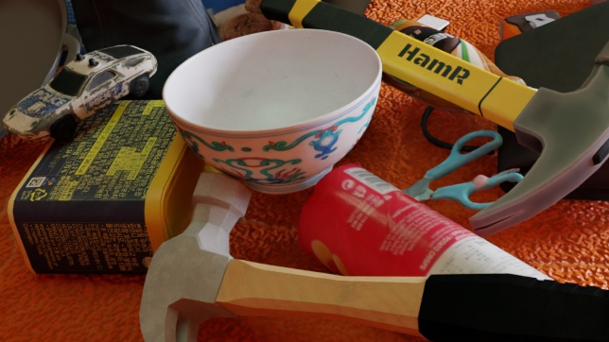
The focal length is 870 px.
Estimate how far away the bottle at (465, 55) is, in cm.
68.1
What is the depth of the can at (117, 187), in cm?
61.0
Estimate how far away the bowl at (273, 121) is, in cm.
58.9
